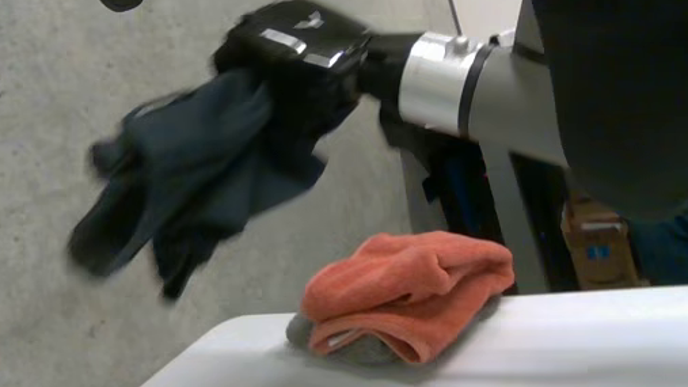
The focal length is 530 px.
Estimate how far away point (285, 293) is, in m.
1.091
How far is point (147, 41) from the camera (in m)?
0.919
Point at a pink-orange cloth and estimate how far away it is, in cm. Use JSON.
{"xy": [410, 289], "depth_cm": 56.9}
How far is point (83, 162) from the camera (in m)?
0.764
